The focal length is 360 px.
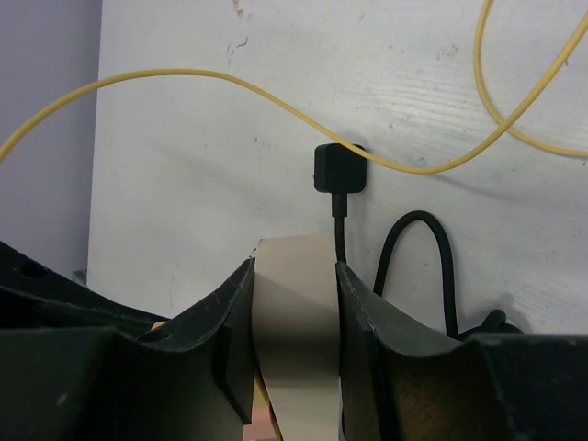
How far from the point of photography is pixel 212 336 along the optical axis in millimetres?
74

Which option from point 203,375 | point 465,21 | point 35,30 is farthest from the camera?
point 35,30

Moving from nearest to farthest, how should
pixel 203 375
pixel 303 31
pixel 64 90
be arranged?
pixel 203 375
pixel 303 31
pixel 64 90

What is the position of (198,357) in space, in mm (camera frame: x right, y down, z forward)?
(-17, 22, 61)

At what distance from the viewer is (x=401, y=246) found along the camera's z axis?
0.253 meters

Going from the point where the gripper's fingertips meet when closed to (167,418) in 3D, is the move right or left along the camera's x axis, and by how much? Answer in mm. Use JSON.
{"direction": "left", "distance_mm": 19}

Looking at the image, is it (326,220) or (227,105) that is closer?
(326,220)

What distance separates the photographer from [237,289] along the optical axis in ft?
0.354

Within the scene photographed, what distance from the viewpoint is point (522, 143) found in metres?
0.201

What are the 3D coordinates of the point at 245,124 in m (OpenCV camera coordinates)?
(-0.052, -0.096, 0.340)

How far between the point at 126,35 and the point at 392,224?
0.438 meters

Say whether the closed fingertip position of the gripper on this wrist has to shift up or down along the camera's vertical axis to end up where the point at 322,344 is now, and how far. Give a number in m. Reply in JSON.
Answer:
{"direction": "down", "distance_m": 0.019}

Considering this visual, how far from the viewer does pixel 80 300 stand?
154 millimetres

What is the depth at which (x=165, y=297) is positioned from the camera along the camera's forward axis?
46.6cm

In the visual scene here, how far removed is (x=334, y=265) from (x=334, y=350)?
2.9 centimetres

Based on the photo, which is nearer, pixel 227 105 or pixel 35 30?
pixel 227 105

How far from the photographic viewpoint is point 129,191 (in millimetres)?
503

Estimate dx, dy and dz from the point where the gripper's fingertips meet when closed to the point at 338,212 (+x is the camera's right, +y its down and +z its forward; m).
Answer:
(0.028, -0.028, 0.111)

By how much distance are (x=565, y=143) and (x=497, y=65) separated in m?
0.058

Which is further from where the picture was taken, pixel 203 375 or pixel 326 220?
pixel 326 220

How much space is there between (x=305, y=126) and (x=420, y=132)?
0.098 metres

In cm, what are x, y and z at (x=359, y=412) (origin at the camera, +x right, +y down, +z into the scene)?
(1.5, 4.7, 9.0)

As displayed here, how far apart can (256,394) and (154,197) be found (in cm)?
38.3

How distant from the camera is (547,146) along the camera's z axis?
193 mm

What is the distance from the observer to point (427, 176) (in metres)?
0.237

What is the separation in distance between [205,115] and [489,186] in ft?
0.930

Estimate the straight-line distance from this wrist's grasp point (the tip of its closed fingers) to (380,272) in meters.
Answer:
0.125
